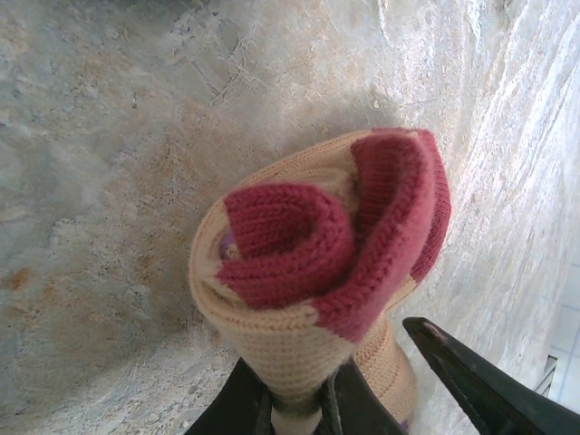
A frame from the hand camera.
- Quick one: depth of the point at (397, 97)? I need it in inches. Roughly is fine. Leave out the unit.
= 6
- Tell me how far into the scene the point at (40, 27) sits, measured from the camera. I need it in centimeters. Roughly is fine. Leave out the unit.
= 7
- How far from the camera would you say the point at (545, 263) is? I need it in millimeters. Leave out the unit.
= 372
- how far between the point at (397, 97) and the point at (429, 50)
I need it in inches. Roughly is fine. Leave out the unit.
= 1
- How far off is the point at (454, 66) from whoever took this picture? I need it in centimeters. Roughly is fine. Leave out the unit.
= 17
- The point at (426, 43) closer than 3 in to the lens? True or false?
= False.
